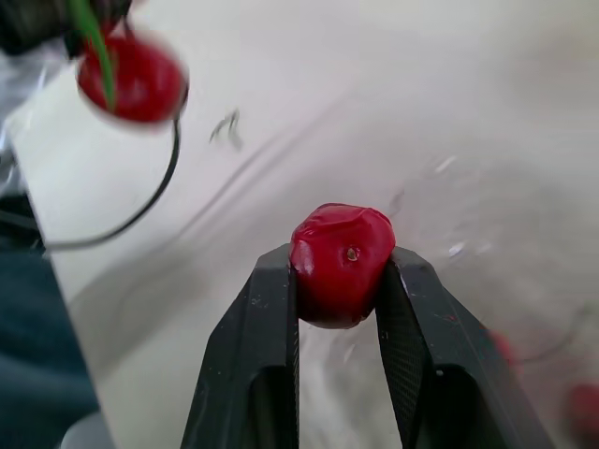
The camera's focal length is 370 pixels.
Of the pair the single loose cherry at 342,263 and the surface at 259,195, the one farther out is the surface at 259,195.
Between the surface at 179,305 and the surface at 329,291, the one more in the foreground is the surface at 329,291.
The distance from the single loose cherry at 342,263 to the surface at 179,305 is twenty-three centimetres.
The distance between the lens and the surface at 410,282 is seven centimetres.
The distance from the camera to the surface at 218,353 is six centimetres.
